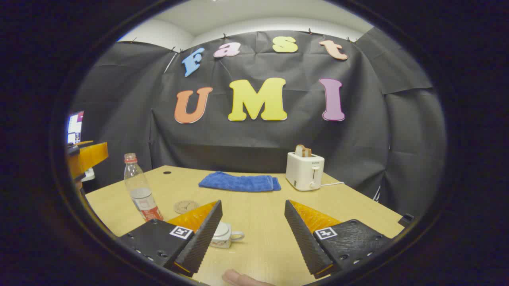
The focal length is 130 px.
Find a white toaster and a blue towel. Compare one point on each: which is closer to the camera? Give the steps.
White toaster: pixel (304, 167), depth ≈ 48.4 cm
Blue towel: pixel (253, 184), depth ≈ 55.4 cm
Depths: 48.4 < 55.4
Closer to the camera: white toaster
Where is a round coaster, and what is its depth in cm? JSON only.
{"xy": [184, 205], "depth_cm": 34.1}
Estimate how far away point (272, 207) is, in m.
0.38
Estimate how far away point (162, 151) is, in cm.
81.2
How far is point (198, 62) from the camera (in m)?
0.77
